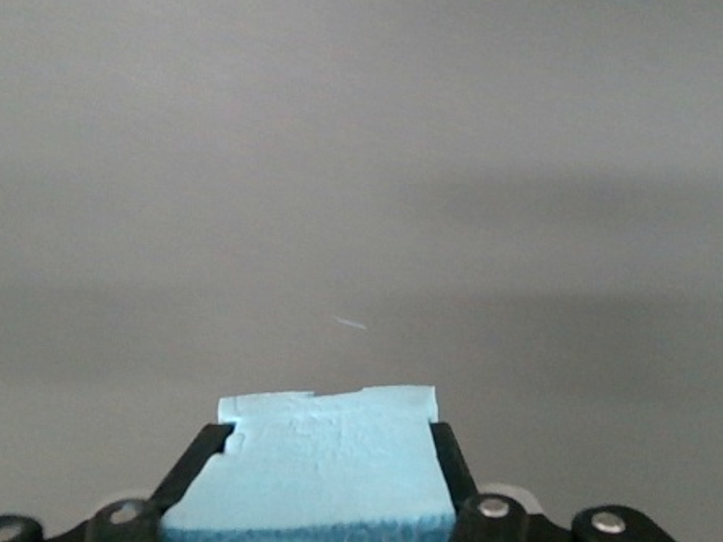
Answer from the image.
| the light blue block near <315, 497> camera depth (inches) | 5 |
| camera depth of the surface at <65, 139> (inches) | 15 |
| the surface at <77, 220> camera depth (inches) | 16 |
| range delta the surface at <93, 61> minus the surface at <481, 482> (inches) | -3 |
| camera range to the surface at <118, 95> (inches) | 15 |
